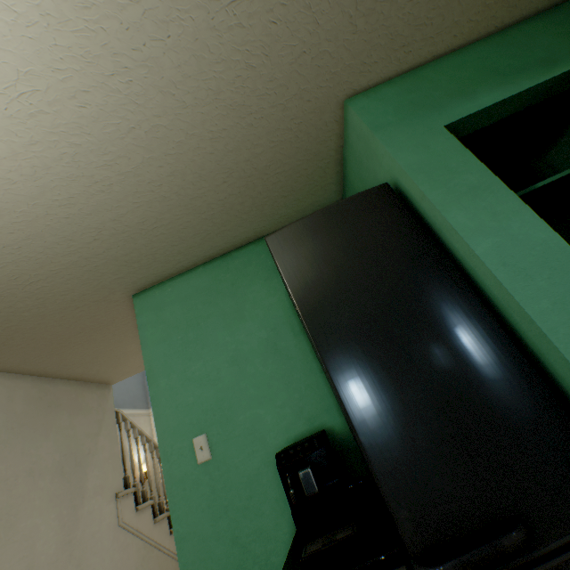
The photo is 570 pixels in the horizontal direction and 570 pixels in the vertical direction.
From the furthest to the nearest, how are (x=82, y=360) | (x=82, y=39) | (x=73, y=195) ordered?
1. (x=82, y=360)
2. (x=73, y=195)
3. (x=82, y=39)

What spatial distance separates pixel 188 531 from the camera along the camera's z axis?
1.42m

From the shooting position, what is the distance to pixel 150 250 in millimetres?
1741

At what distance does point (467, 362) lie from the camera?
0.91 meters

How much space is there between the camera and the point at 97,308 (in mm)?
2018

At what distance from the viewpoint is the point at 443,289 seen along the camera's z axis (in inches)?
40.1

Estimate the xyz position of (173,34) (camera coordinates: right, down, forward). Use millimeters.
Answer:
(-373, -836, 950)

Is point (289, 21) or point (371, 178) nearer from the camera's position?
point (289, 21)

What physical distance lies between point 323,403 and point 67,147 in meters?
1.64

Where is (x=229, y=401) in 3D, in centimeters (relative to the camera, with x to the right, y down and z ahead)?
(-32, 67, 164)

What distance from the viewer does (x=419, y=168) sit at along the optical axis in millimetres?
1159

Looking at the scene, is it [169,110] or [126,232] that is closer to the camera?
[169,110]

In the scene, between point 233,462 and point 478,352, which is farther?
point 233,462

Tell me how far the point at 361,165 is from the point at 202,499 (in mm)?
1931

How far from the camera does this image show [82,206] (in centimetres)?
133

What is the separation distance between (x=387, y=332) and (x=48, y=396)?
2.98m

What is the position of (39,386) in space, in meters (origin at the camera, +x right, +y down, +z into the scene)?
(-2.12, 0.87, 2.46)

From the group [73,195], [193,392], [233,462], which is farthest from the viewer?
[193,392]

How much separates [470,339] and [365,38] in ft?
4.16

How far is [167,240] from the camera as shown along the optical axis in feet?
5.68

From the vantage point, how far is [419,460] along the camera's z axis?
0.83m

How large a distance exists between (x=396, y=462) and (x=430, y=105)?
1446 millimetres

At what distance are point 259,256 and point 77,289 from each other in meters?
1.16
